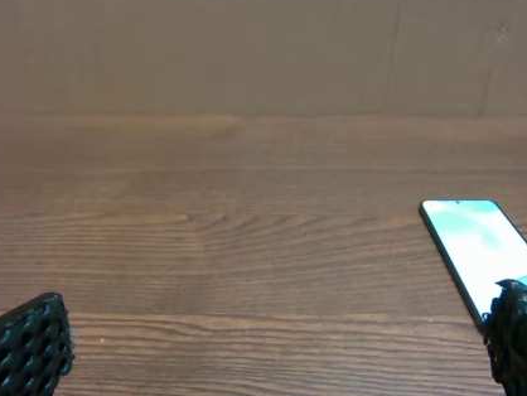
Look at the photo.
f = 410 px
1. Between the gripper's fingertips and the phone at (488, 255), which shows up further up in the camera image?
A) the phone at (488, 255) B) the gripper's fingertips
A
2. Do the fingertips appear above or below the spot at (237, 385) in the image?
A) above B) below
A
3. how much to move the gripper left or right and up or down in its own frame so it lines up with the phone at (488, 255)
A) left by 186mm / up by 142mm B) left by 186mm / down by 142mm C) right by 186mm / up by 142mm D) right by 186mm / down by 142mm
D
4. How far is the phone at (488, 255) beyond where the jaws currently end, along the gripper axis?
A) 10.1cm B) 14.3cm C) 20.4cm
C
